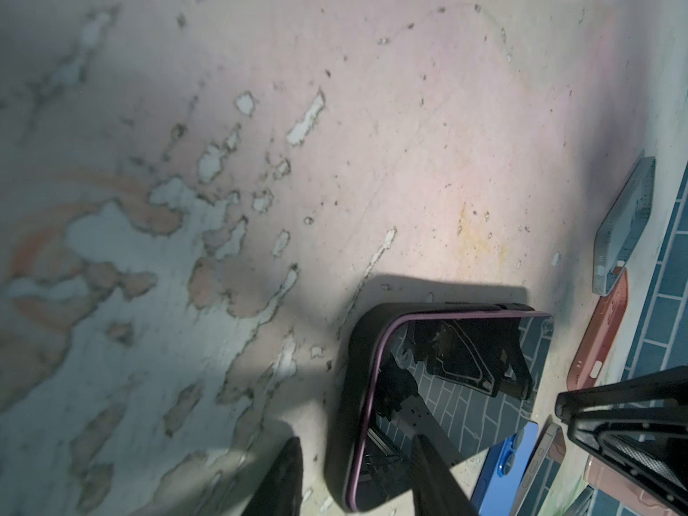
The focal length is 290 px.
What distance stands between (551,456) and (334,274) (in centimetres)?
32.3

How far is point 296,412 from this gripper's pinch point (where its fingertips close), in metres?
0.021

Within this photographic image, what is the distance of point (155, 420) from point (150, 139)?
5.8cm

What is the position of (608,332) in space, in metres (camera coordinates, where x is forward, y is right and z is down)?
(0.342, 0.331, 0.086)

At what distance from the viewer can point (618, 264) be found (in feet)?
1.030

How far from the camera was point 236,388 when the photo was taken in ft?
0.256

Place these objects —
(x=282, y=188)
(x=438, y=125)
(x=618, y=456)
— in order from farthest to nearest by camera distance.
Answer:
(x=618, y=456), (x=438, y=125), (x=282, y=188)

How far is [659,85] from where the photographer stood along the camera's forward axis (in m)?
0.298

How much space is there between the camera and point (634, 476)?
0.139 meters

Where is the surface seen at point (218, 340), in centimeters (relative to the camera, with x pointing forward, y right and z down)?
(7.4, -3.2, 2.0)

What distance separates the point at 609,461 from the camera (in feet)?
0.470

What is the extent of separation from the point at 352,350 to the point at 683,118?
619 mm

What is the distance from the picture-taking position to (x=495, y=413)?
148 mm

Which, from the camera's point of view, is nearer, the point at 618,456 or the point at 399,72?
the point at 399,72

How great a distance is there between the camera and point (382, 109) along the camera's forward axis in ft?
0.312

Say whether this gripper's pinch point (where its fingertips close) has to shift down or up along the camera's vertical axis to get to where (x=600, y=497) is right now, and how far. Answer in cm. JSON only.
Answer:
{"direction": "down", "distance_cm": 41.3}

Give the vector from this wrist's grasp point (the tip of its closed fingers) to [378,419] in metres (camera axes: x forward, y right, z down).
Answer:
(0.010, 0.010, -0.004)

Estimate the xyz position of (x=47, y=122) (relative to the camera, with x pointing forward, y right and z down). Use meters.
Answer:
(0.053, -0.050, -0.022)

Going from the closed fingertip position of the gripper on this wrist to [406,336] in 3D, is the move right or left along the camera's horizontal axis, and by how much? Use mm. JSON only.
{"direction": "right", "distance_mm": 21}

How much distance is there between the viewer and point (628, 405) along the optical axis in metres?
0.186

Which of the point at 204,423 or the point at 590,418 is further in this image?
the point at 590,418

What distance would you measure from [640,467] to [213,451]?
0.674ft

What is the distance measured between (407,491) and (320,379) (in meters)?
0.060

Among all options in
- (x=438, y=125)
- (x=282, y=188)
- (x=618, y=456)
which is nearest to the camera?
(x=282, y=188)

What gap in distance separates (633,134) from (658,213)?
0.271 metres

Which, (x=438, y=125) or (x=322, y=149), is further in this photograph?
(x=438, y=125)

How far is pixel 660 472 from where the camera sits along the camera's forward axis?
0.439ft
